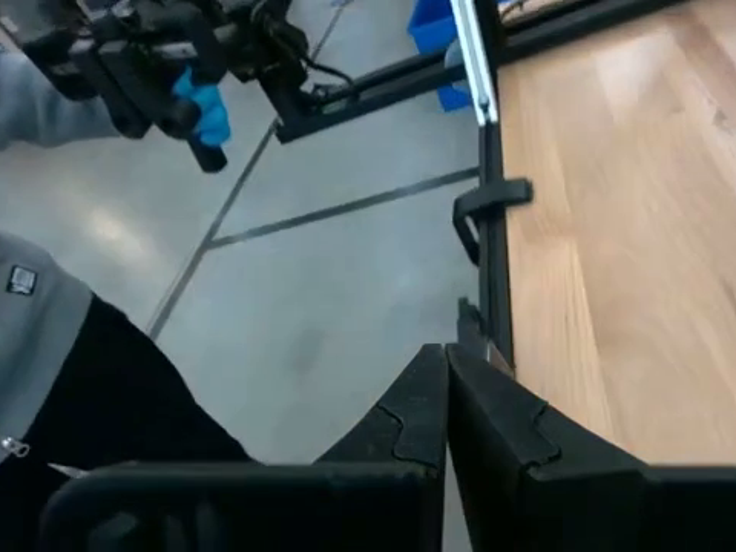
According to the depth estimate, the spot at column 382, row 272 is 1.7 m from the camera.
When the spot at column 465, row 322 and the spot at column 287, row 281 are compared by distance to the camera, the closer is the spot at column 465, row 322.
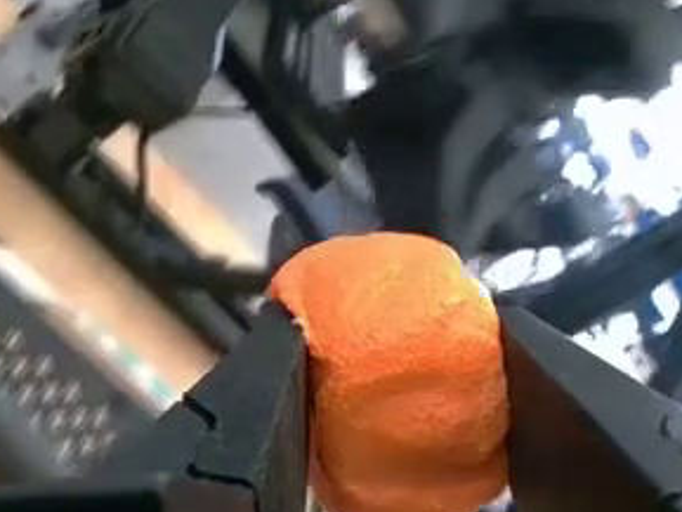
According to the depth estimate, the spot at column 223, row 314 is 0.7 m from the camera.
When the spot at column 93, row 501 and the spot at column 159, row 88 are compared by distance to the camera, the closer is the spot at column 93, row 501.
